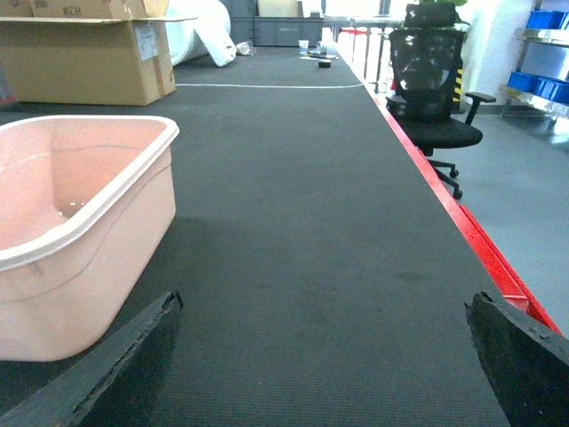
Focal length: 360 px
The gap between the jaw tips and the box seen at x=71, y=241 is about 23.1 centimetres.
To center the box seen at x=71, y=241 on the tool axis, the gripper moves 17.1 centimetres left and 7.2 centimetres down.
